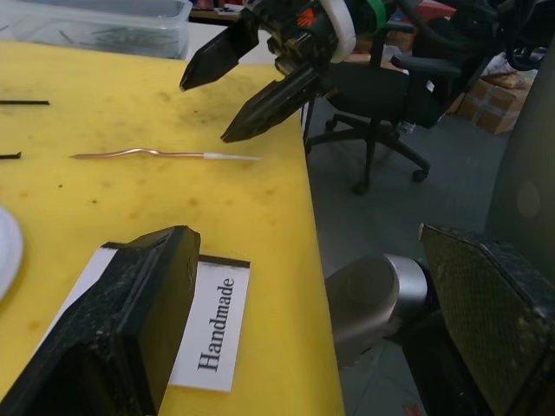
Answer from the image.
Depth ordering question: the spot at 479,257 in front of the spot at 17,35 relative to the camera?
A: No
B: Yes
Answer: B
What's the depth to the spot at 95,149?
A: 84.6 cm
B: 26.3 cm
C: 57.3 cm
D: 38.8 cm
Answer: B
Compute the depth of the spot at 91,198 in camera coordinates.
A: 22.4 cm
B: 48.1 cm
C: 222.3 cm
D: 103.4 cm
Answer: A
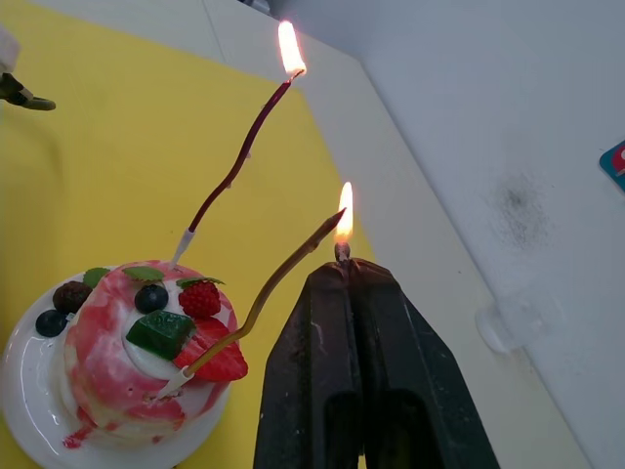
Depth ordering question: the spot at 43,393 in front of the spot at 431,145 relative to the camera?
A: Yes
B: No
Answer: A
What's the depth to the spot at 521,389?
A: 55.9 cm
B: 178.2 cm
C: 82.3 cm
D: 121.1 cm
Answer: A
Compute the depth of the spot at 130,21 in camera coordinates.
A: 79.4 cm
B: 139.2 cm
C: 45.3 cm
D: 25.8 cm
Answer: C
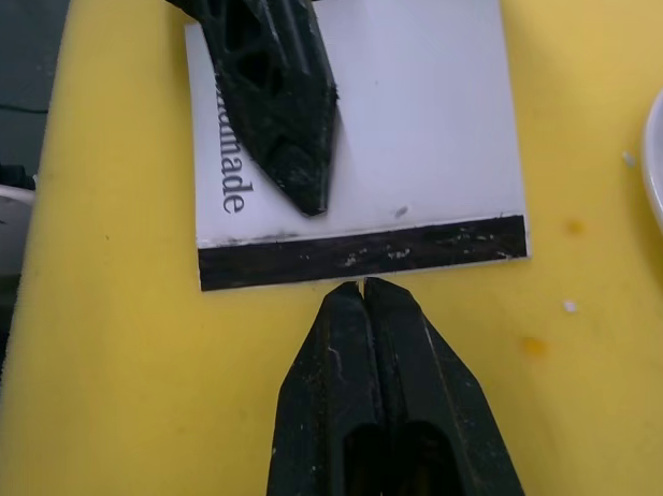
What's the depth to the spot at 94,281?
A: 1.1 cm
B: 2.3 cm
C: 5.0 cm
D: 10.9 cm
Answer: D
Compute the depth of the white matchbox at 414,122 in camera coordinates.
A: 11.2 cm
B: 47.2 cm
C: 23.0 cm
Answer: A
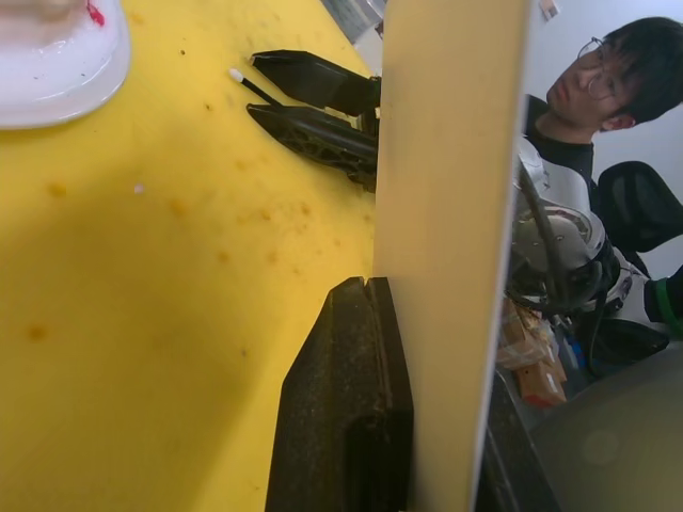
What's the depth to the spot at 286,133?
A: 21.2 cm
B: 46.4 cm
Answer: A
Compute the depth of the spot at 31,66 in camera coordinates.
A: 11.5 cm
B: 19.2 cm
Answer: A
